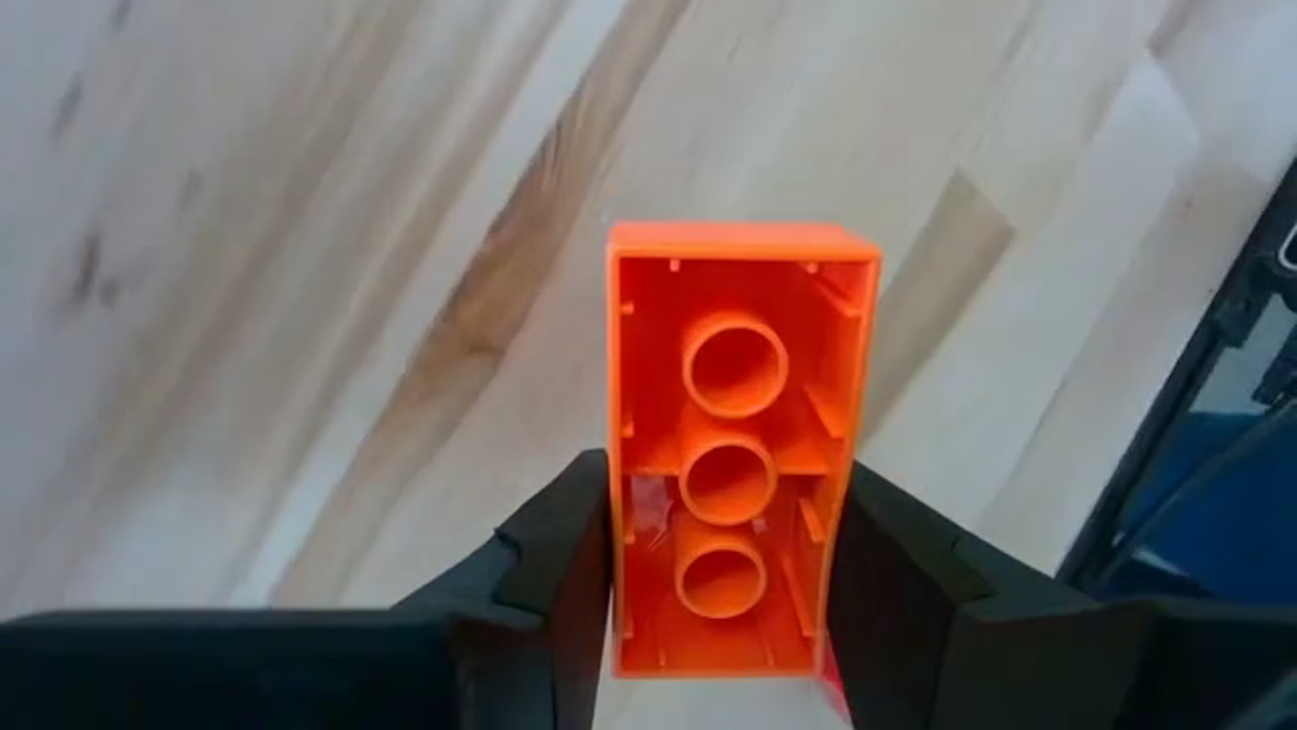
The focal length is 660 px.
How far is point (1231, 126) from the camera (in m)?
0.217
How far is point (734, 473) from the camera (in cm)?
9.4
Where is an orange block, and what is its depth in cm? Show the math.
Location: (740, 297)
Opposite edges: (611, 450), (852, 450)
Size in the image = 852 - 611 = 241 px
Real size ≈ 3.1 cm
Distance = focal length · real size / size in the image = 660 · 3.1 / 241 = 8.5 cm
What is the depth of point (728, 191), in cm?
14.8
